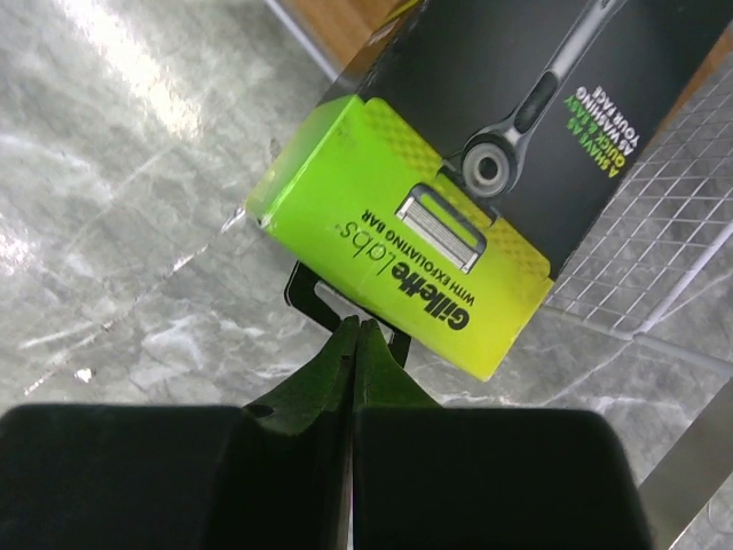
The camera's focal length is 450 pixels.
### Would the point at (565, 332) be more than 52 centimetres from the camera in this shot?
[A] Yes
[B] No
B

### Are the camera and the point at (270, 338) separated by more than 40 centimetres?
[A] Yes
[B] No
B

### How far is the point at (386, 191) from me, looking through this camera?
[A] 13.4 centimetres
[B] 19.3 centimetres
A

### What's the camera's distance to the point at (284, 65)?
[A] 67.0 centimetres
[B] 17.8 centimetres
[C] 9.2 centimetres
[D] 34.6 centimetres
B

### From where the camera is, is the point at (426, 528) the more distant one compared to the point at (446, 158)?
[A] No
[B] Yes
A

